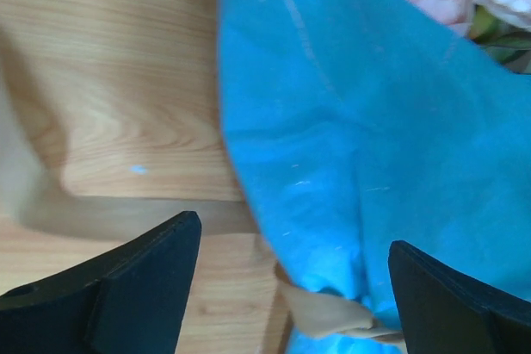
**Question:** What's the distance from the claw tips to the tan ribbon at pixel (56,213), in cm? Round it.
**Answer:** 14 cm.

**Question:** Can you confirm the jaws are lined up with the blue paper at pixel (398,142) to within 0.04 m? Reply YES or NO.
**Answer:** NO.

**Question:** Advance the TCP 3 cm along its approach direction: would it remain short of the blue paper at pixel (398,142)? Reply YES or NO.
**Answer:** YES.

